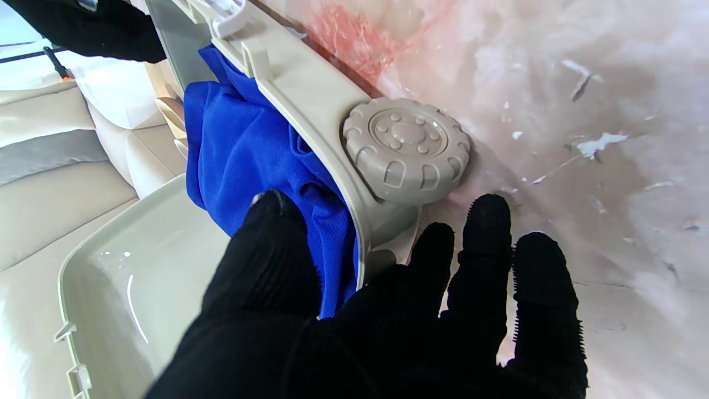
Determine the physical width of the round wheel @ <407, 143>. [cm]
5.2
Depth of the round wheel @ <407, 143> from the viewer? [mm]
123
